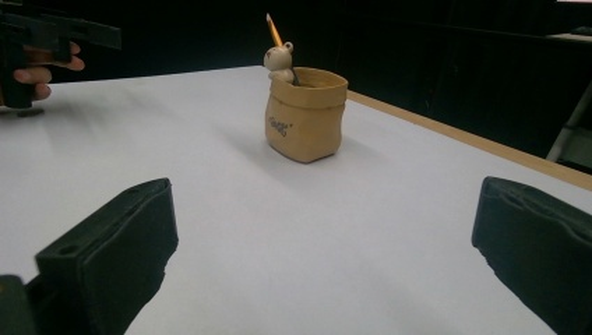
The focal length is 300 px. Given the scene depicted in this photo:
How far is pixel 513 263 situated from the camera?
7.3cm

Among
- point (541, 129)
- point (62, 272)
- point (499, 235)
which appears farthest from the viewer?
point (541, 129)

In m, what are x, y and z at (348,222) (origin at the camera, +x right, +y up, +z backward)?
(0.040, -0.042, -0.233)

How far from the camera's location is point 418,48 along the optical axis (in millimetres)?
1425

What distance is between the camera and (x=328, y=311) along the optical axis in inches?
6.50

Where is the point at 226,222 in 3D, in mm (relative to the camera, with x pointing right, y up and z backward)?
(-50, -41, -223)

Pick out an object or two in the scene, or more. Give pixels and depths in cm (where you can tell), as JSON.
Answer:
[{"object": "pencil", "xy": [274, 32]}, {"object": "tan sack-shaped pot", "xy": [305, 116], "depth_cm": 28.2}]

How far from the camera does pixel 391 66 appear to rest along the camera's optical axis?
149.4 centimetres

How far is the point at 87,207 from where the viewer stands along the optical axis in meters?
0.228

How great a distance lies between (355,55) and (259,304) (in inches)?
60.03

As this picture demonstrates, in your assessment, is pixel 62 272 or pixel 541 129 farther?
pixel 541 129

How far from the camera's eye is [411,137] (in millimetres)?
385

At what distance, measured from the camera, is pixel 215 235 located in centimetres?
21.2

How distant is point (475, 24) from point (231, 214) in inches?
77.37

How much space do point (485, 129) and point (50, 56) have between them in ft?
6.761

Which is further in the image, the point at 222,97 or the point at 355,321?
the point at 222,97

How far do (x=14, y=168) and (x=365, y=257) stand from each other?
0.308m

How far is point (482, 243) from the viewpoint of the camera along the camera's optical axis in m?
0.082
